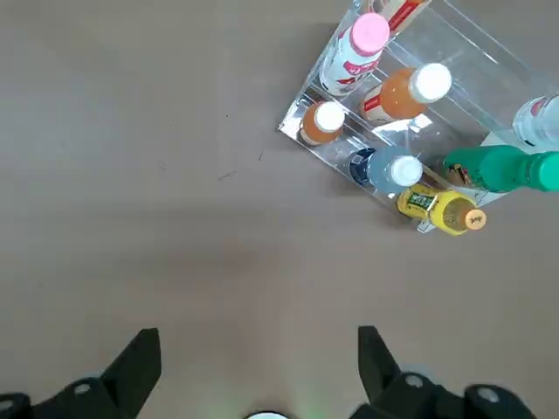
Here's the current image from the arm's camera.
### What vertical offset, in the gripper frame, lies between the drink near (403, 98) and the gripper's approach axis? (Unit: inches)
Up: 6.2 inches.

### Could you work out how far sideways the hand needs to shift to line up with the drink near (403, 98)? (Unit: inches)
Right: 5.9 inches.

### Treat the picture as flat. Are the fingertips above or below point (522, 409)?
Above.

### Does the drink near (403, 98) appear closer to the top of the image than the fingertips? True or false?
True.

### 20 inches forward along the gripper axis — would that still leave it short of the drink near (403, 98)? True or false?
False.

